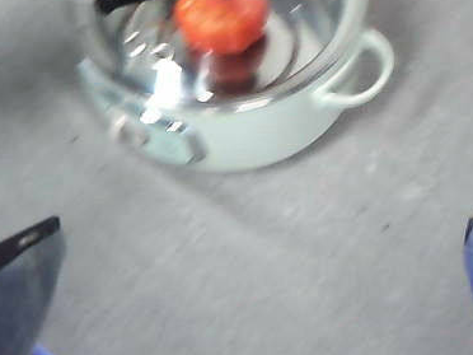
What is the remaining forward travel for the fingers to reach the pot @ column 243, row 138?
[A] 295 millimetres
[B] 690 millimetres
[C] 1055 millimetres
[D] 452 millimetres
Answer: [A]
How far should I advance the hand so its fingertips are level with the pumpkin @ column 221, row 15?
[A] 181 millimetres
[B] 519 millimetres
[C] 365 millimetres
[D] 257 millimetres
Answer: [C]
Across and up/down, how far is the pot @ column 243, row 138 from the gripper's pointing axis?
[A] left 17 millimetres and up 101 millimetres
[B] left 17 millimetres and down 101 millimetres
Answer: [B]
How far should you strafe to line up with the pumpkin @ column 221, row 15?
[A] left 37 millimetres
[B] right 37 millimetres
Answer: [A]
